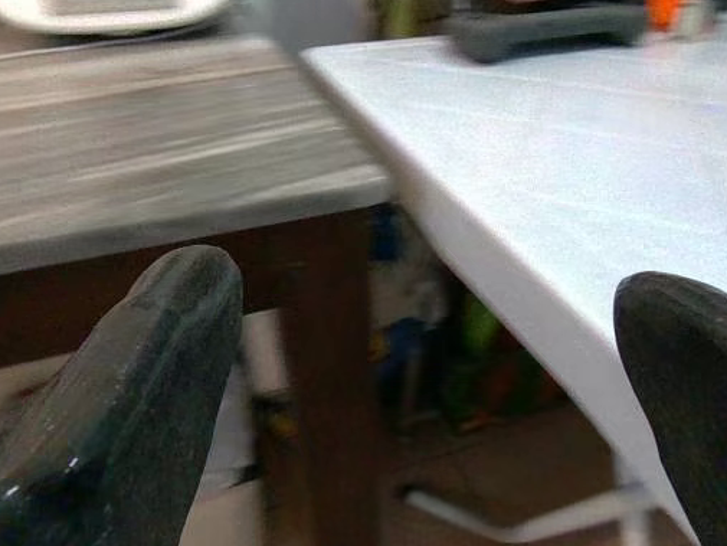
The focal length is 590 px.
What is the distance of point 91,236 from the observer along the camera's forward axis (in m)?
0.292

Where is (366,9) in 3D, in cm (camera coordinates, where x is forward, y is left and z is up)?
(90.5, -0.5, 41.4)

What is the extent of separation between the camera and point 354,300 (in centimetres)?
38.5

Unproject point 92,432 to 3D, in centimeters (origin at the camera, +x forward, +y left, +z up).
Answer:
(5.9, 2.6, -1.6)

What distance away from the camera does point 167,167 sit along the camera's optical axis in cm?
34.3

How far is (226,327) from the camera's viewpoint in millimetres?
93

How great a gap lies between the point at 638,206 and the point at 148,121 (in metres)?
0.318

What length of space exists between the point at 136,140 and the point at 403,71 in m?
0.243

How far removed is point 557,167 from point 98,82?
1.262 ft

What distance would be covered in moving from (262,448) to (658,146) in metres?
0.705

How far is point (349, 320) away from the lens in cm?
39.6

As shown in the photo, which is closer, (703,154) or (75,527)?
(75,527)

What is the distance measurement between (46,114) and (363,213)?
25.9 centimetres

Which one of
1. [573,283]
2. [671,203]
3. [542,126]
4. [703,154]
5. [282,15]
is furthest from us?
[282,15]

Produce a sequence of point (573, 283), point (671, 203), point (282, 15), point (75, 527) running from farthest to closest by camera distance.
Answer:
1. point (282, 15)
2. point (671, 203)
3. point (573, 283)
4. point (75, 527)

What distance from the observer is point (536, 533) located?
72.4 cm

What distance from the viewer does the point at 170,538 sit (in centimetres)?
7.6

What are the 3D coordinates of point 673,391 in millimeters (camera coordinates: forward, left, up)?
(82, -44, -17)

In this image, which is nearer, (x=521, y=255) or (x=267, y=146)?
(x=521, y=255)

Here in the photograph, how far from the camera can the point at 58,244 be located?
0.289 m

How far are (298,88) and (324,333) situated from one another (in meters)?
0.198

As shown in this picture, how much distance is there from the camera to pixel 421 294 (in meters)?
0.802

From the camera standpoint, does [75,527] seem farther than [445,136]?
No
